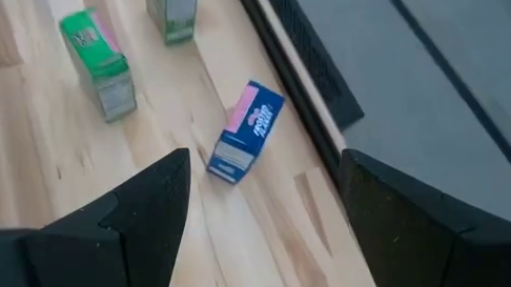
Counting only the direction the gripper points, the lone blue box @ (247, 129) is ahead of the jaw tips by 20 centimeters.
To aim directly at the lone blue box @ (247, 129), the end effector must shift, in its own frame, down.
